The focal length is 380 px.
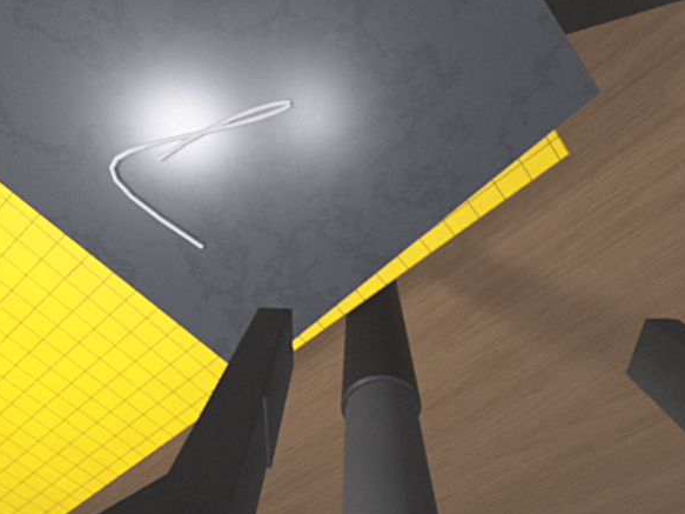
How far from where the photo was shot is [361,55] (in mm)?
308

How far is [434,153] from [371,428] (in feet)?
0.836

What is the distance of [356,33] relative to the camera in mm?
302

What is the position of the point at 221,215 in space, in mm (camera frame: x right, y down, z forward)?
(-114, -38, 364)

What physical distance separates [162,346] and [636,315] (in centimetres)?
128.4

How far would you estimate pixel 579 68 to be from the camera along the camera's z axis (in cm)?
30.4

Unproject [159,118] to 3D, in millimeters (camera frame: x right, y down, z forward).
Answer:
(-157, -118, 333)

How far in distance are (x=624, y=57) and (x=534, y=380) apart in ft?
3.062

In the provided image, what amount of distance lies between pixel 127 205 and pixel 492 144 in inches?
13.26

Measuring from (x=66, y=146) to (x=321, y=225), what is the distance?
0.235 m

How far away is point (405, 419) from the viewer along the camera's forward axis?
36.5 cm

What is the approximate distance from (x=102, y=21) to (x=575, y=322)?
1280 millimetres

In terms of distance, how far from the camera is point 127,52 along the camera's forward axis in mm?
314

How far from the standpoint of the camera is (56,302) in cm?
41.1

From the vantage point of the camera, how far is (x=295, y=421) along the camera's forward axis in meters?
1.332

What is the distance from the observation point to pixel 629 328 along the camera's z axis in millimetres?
1142

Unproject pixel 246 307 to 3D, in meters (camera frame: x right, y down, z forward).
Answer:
(-0.100, 0.053, 0.402)

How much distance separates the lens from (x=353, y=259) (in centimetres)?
37.6
